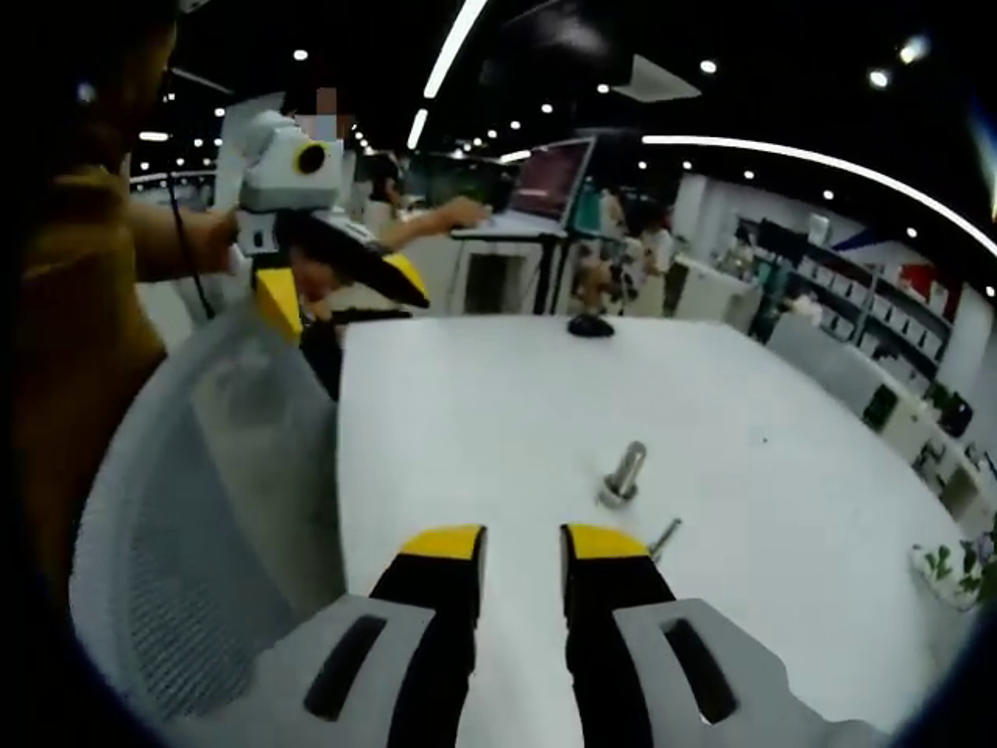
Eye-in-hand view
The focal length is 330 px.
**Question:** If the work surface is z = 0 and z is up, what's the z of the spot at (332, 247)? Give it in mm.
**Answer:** About 202 millimetres

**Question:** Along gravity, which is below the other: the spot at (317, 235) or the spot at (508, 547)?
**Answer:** The spot at (508, 547)

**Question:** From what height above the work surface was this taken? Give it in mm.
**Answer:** About 243 millimetres

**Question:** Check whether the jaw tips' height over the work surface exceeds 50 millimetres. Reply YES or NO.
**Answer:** YES

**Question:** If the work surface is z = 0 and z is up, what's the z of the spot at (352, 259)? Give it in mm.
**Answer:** About 193 millimetres

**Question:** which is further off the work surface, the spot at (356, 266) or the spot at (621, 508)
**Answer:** The spot at (356, 266)

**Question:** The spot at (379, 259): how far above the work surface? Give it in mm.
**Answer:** About 195 millimetres

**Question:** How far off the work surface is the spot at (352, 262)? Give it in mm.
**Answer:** About 190 millimetres

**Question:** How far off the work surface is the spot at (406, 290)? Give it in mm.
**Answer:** About 175 millimetres

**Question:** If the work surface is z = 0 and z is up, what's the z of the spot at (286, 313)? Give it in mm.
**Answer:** About 183 millimetres

